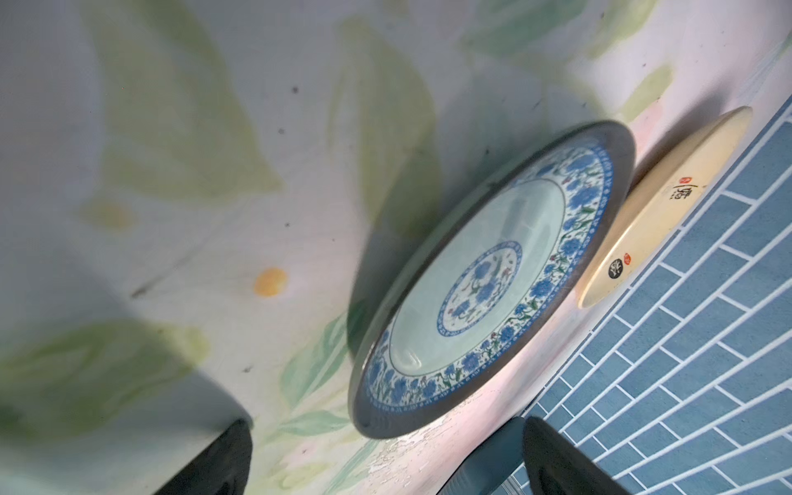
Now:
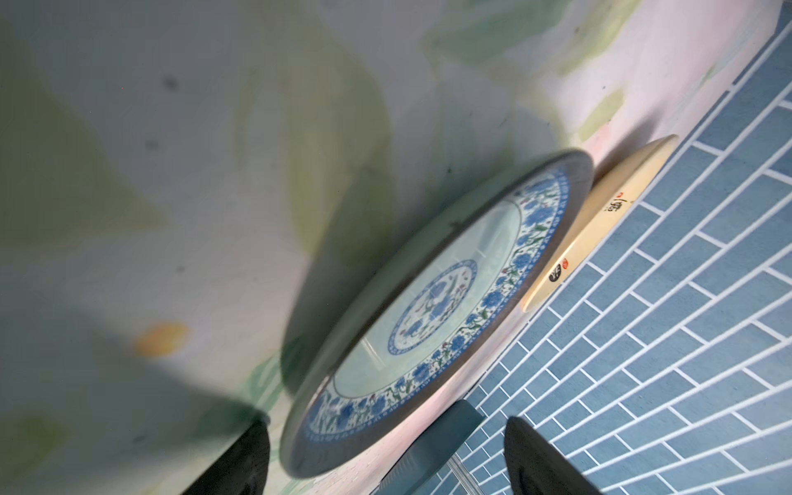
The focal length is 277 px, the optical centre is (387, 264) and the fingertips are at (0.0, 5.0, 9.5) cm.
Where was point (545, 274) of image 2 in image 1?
[599, 261]
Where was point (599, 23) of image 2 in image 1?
[626, 5]
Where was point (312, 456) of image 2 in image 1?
[375, 418]
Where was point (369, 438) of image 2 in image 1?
[423, 419]
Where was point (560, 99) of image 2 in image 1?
[594, 80]
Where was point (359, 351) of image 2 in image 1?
[408, 319]
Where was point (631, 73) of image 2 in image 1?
[676, 47]
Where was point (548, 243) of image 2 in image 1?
[597, 227]
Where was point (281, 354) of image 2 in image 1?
[348, 315]
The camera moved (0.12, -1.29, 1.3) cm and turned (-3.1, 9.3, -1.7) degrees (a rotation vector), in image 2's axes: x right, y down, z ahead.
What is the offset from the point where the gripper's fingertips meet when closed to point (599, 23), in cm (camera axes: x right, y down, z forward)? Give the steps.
Same point in image 1: (626, 5)
Lens distortion: small
Without the rotation = (626, 5) rotated by (3.1, -9.3, 1.7) degrees = (573, 15)
Disparity in x = 573 - 599 = -26 px
Pixels from centre = 573 - 387 = 186 px
Depth = (focal length * move right - pixels from centre * move ahead) / disparity = (277 * 0.12 - 186 * 1.3) / (-26) = (33.24 - 241.8) / (-26) = -208.56 / (-26) = 8.0 cm
Right of the camera ~ 6.2 cm
Down from the camera ~ -6.6 cm
Offset = (right, down, depth) - fingertips = (6.2, -6.6, 8.0) - (0.0, 5.0, 9.5) = (6.2, -11.6, -1.5) cm
If I closed now, would that point be between the fingertips? no
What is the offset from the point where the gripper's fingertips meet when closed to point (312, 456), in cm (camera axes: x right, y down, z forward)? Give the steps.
Same point in image 1: (375, 418)
Lens distortion: small
Without the rotation = (375, 418) rotated by (3.1, -9.3, 1.7) degrees = (326, 401)
Disparity in y = 401 - 456 = -55 px
Pixels from centre = 401 - 264 = 137 px
Depth = (focal length * move down - pixels from centre * move ahead) / disparity = (277 * (-1.29) - 137 * 1.3) / (-55) = (-357.33 - 178.1) / (-55) = -535.43 / (-55) = 9.7 cm
Right of the camera ~ -2.6 cm
Down from the camera ~ 6.3 cm
Offset = (right, down, depth) - fingertips = (-2.6, 6.3, 9.7) - (0.0, 5.0, 9.5) = (-2.6, 1.3, 0.2) cm
If I closed now, would that point be between the fingertips? maybe
